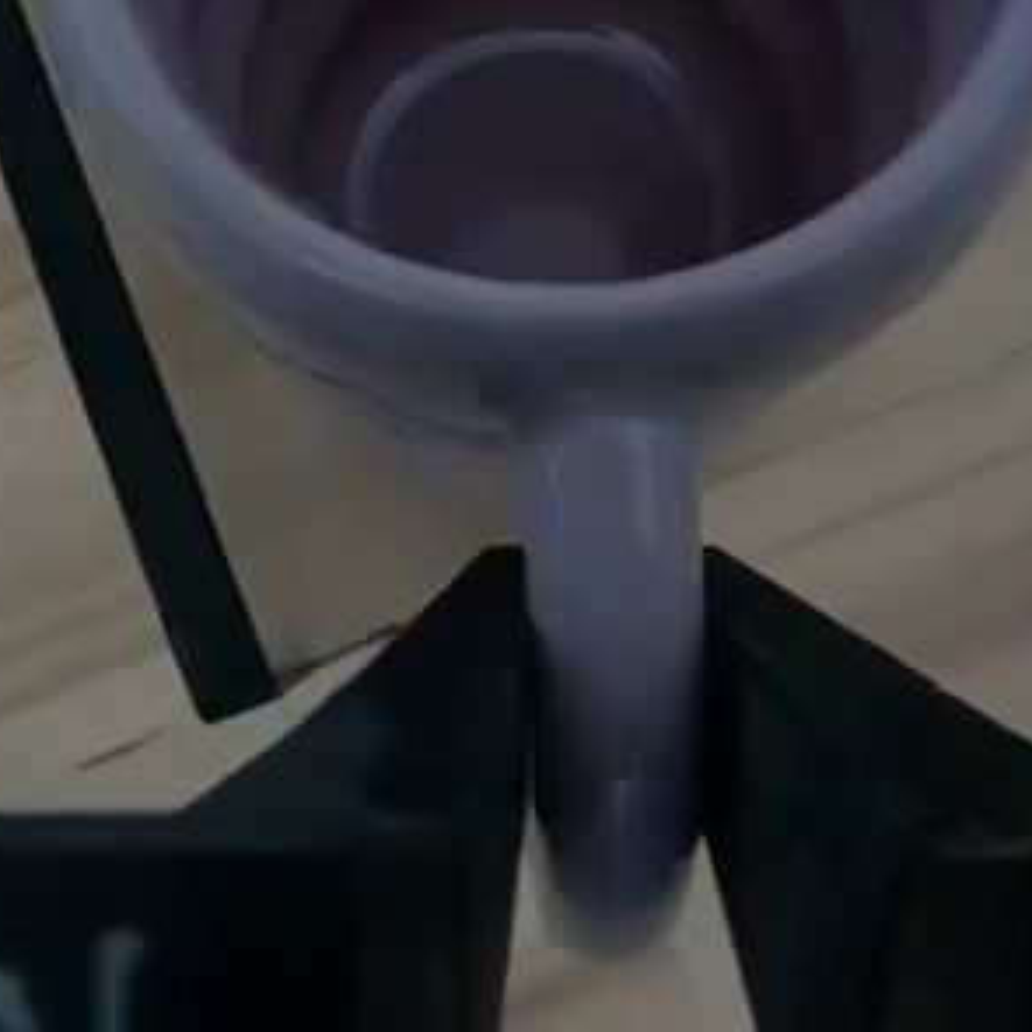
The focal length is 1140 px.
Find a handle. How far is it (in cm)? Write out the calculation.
Location: (613, 470)
Opposite edges: (606, 417), (621, 949)
Size in pixels = √((621 - 606)² + (949 - 417)²) = 532 px
Physical size ≈ 4.5 cm
Depth = focal length · physical size / size in pixels = 1140 · 4.5 / 532 = 9.6 cm
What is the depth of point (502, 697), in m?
0.077
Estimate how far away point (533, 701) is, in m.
0.091
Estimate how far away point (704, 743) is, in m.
0.092
